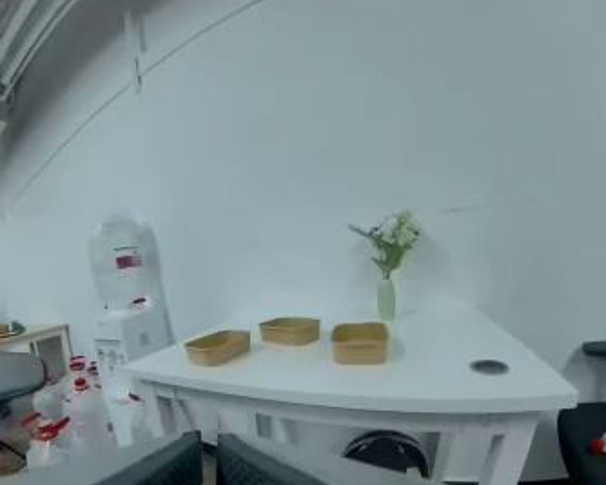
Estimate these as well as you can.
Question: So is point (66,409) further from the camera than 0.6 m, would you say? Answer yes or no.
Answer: yes

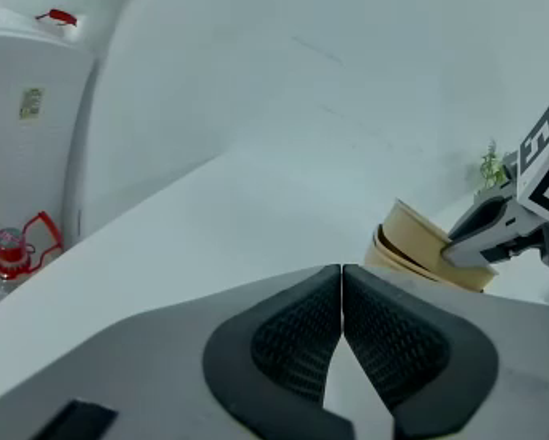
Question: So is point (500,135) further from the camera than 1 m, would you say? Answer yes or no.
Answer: no

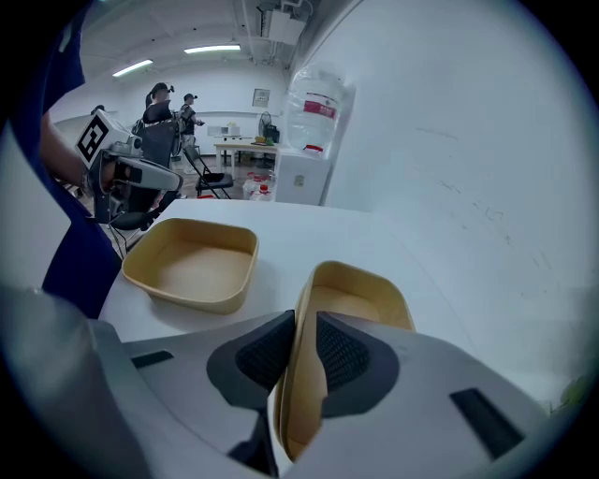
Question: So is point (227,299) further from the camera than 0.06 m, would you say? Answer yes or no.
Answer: yes

